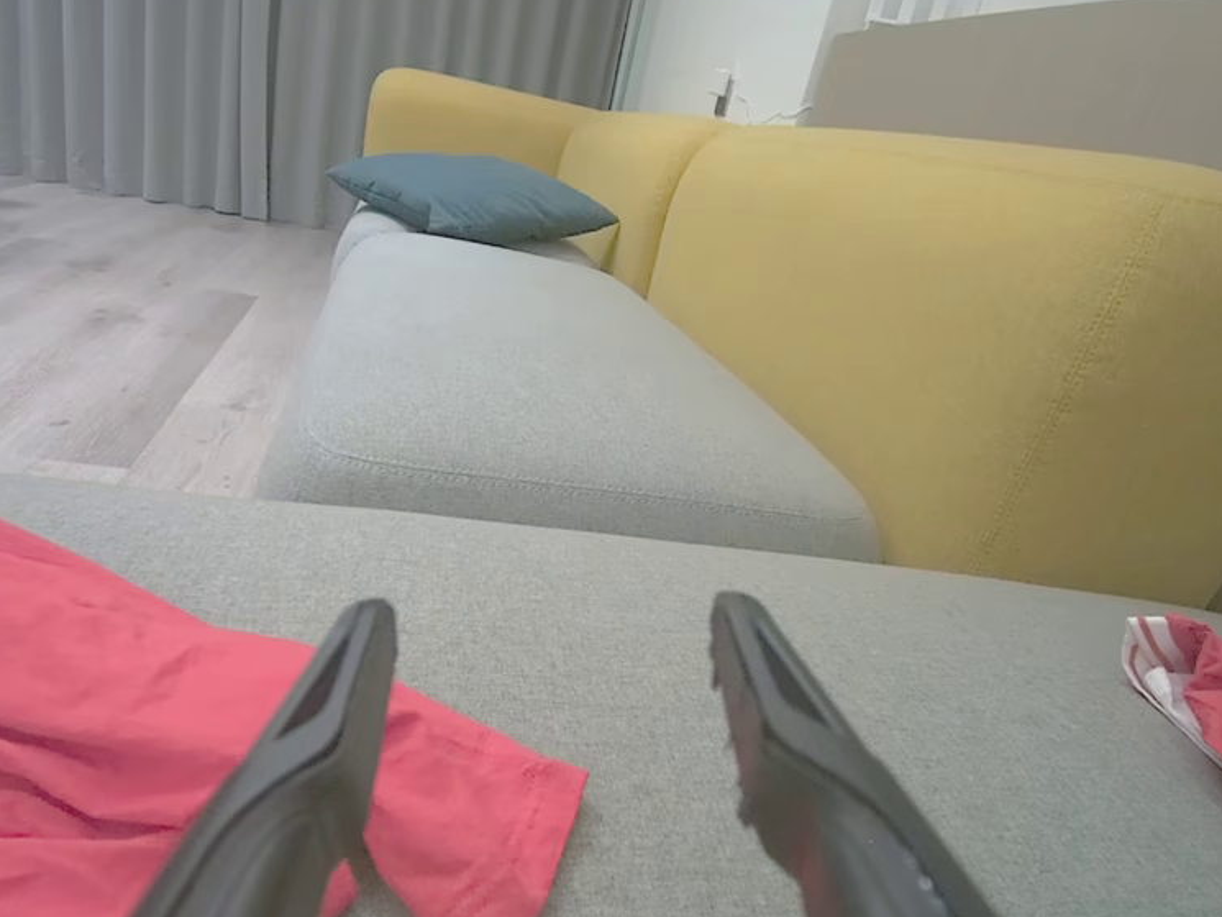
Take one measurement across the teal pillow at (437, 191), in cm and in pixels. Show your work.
True size ≈ 64.0 cm
Opposite edges: (329, 176), (615, 217)
Size in the image = √((615 - 329)² + (217 - 176)²) = 289 px
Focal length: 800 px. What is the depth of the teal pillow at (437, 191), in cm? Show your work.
Depth = focal length × true size / size in the image = 800 × 64.0 / 289 = 177.2 cm
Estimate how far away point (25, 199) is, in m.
2.872
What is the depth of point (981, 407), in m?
0.698
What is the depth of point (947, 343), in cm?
74.8
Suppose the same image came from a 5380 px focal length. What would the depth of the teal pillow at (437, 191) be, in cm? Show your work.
Depth = focal length × true size / size in the image = 5380 × 64.0 / 289 = 1191.4 cm
